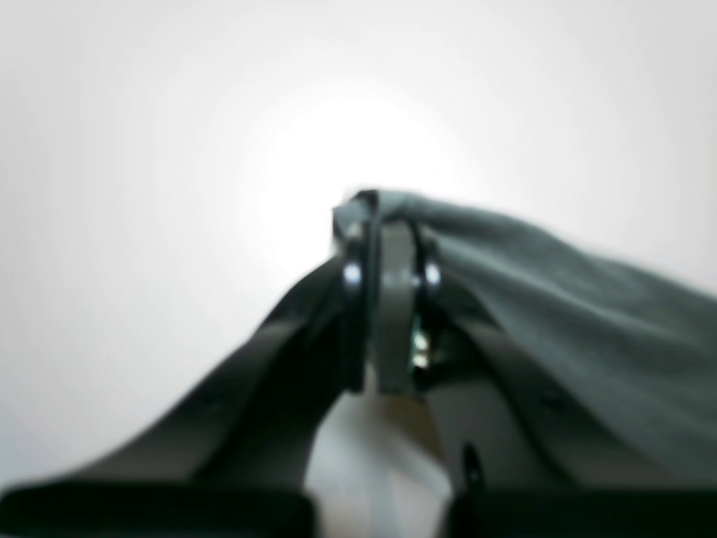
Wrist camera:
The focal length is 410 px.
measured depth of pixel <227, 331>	18.9cm.
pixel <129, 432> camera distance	18.4cm.
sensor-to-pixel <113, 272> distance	19.5cm.
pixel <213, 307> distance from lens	19.1cm.
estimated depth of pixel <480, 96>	19.8cm.
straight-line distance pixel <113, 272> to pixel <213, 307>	5.0cm.
